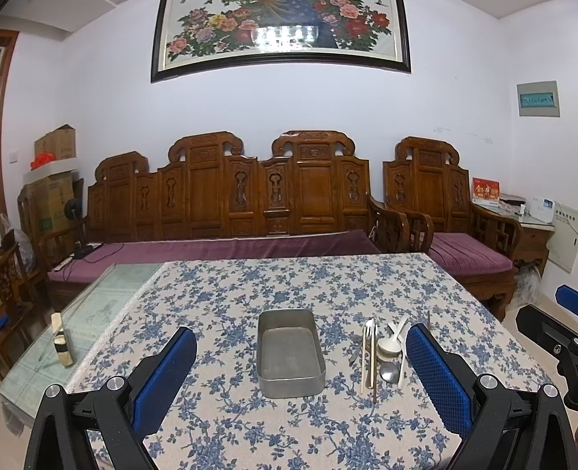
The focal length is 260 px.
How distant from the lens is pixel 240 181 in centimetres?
159.3

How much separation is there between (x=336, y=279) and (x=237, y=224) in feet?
3.108

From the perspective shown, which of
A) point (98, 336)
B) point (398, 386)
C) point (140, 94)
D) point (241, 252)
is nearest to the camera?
point (398, 386)

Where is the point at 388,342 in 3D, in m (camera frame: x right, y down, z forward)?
(0.213, 0.230, 0.493)

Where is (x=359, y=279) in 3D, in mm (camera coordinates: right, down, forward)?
(225, 141, 803)

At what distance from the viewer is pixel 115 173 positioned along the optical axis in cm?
158.2

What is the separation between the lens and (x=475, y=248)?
123.9 centimetres

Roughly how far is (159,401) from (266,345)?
49.0cm

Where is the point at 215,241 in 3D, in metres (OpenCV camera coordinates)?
(-0.440, 0.036, 1.511)

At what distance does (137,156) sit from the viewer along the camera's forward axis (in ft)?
5.171

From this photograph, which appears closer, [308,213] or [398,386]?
[398,386]

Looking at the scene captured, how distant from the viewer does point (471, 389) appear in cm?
5.8

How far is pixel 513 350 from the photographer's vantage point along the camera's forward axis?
39.8 cm

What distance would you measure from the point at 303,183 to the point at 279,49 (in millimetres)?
941

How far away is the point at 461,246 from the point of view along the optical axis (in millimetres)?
1262

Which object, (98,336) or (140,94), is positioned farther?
(140,94)

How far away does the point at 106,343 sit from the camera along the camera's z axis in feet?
1.636

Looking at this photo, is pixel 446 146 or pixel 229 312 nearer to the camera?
pixel 229 312

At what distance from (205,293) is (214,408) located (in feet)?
1.365

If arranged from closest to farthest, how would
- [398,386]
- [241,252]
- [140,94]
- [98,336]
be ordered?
[398,386]
[98,336]
[241,252]
[140,94]

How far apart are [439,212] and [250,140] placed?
4.442 ft

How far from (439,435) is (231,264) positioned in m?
0.839

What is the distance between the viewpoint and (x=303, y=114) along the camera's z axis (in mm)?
1531
